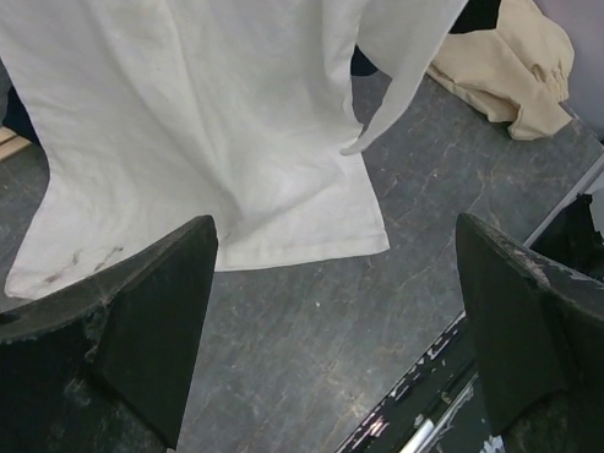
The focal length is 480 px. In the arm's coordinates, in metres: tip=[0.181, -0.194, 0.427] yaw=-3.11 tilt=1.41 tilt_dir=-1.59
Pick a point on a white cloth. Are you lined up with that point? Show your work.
White cloth: pixel (175, 76)
Where the gripper would land if it went straight down: (237, 374)
Gap right in the picture ≈ -0.088 m
Gap up in the picture ≈ 0.218 m
Picture right, in the arm's axes = (cos(yaw), sin(yaw)) = (cos(-3.11), sin(-3.11)) = (-1.000, -0.032)
Picture up, in the arm's axes = (-sin(yaw), cos(yaw)) = (0.032, -1.000)
Move = gap right × picture right + gap up × picture up = -0.088 × (-1.000, -0.032) + 0.218 × (0.032, -1.000) = (0.095, -0.215) m
New position = tip + move = (0.181, -0.194) + (0.095, -0.215) = (0.276, -0.409) m
Length of the move = √(0.095² + (-0.215)²) = 0.235 m
Lined up (within 0.02 m)? 0.235 ≥ 0.02, so no
